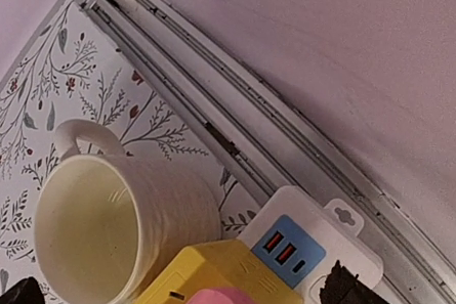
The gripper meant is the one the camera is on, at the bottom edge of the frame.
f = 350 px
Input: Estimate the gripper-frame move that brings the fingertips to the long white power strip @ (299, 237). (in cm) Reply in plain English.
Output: Move 6.4 centimetres right, 4.5 centimetres down and 6.9 centimetres forward.
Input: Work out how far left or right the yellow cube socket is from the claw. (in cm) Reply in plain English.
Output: Should be 1.8 centimetres right.
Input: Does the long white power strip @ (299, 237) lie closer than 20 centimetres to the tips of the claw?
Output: yes
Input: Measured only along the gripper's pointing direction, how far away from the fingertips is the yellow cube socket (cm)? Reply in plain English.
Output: 4.3 centimetres or so.
